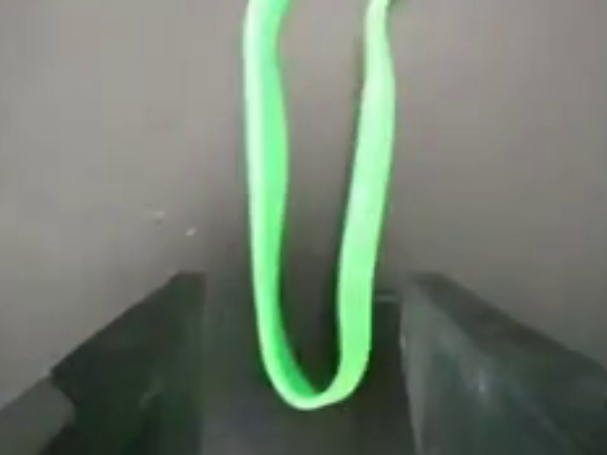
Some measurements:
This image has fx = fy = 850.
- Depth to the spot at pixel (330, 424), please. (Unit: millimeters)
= 125
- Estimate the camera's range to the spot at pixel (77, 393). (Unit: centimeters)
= 7.0
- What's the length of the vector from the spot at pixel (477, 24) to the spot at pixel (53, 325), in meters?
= 0.077
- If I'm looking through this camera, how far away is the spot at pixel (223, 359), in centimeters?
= 12.5
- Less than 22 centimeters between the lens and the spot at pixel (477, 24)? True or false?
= true
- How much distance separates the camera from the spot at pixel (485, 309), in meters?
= 0.094
